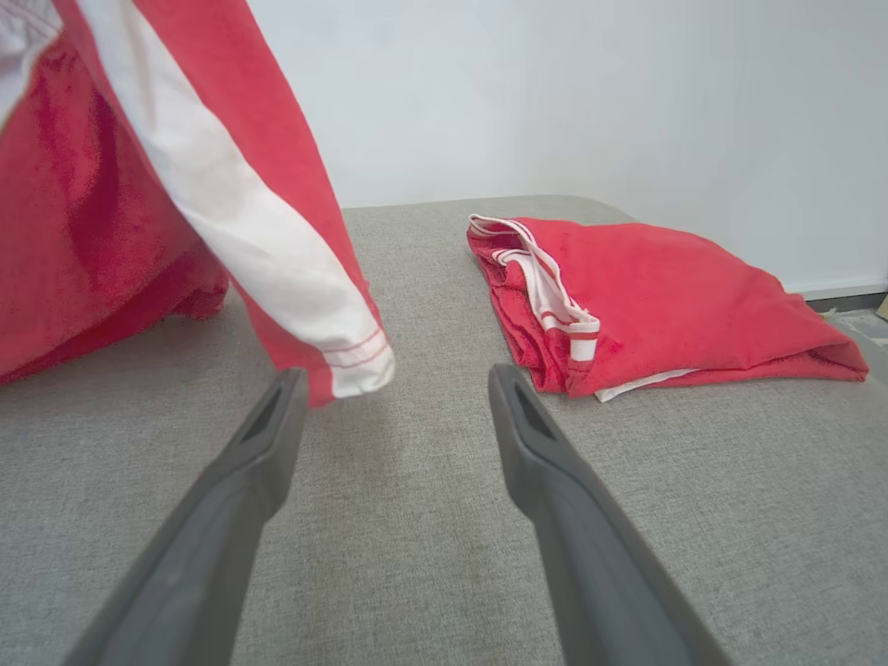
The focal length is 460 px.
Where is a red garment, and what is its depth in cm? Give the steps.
Position in the image: (633, 308)
Edge pixels: (493, 305), (823, 321)
Apparent size = √((823 - 493)² + (321 - 305)²) = 330 px
Actual size ≈ 18.8 cm
Depth = focal length × actual size / apparent size = 460 × 18.8 / 330 = 26.2 cm
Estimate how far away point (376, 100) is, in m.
0.57
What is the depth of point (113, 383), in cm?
23.4
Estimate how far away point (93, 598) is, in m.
0.16
